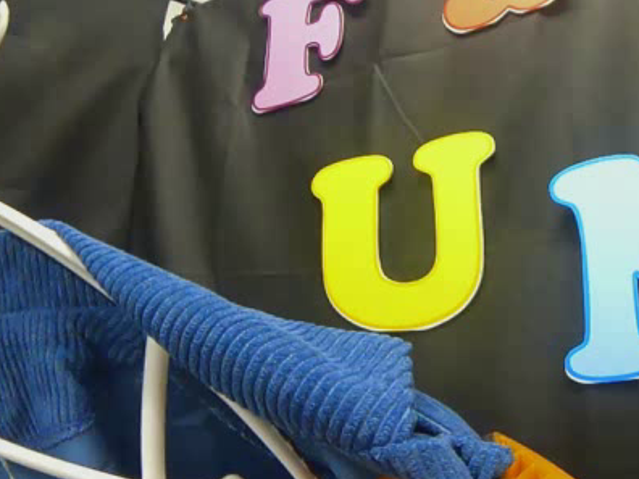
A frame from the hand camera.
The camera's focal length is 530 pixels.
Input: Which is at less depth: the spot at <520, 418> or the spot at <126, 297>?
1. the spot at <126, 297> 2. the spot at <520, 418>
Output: 1. the spot at <126, 297>
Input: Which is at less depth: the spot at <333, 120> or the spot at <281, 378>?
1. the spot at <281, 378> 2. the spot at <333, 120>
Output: 1. the spot at <281, 378>
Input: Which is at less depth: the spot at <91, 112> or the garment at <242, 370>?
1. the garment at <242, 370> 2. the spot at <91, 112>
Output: 1. the garment at <242, 370>
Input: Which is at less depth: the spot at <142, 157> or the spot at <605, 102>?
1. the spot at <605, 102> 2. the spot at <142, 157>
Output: 1. the spot at <605, 102>
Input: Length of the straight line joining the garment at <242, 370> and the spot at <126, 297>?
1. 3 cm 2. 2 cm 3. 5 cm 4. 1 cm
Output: 3. 5 cm
